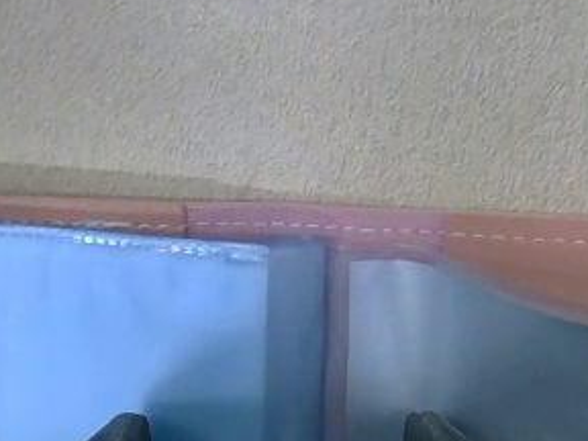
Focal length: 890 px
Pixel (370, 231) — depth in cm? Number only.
14.6
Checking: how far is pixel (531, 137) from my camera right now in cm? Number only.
13.8
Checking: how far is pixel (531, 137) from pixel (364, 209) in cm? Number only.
2.8
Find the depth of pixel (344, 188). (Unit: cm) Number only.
14.6
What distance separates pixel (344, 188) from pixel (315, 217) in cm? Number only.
0.7
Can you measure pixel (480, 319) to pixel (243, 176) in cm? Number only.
4.5
